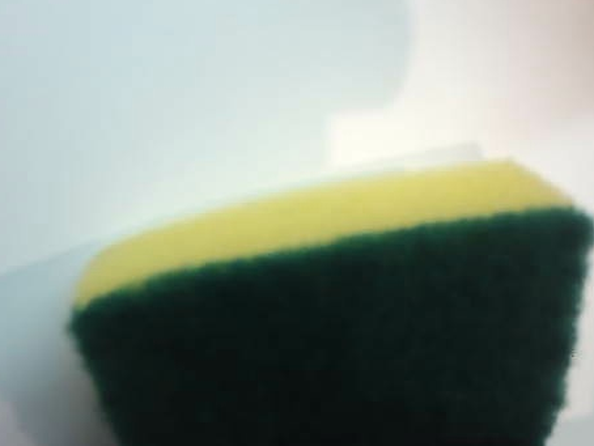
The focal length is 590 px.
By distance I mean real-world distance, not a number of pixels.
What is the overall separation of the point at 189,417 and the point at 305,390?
0.053 feet

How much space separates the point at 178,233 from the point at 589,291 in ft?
0.29

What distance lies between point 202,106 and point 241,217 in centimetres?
1.9

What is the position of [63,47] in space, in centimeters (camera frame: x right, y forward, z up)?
(-3.5, 9.1, 2.6)

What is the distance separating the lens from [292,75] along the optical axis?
10.3cm

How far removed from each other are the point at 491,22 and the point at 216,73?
0.05 metres

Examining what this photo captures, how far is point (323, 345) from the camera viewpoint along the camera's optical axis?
8.2cm

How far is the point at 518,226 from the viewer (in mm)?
94

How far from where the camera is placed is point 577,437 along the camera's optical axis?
5.05 inches

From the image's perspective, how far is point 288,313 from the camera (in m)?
0.08

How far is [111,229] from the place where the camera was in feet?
0.31

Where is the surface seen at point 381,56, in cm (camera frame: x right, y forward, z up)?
(1.5, 10.8, 3.0)

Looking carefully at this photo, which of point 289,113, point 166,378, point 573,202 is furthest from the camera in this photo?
point 573,202

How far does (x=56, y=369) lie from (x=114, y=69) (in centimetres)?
4.7

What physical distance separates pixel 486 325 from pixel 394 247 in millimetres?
19

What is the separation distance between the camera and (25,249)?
9.1cm

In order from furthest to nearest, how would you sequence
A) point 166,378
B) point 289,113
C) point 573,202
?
point 573,202 → point 289,113 → point 166,378

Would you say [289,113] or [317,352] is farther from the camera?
[289,113]

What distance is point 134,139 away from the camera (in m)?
0.10

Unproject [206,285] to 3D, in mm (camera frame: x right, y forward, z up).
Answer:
(-12, 79, -8)

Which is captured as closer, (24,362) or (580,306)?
(24,362)

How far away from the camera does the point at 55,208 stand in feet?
0.30

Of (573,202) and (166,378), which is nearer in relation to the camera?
(166,378)
